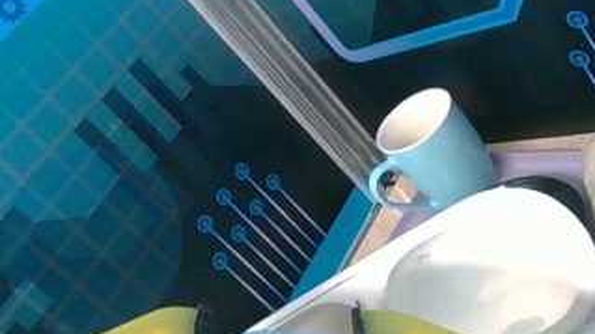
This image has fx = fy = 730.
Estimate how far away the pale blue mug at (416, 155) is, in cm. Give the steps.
Actual size ~ 10.8 cm
Endpoints: (370, 176), (476, 130)
Size in the image = sqrt((476 - 370)**2 + (176 - 130)**2) = 116 px
Distance = focal length * actual size / size in the image = 730 * 10.8 / 116 = 68.0 cm
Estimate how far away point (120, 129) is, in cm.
73.8
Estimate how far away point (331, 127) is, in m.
0.87
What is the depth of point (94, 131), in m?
0.72
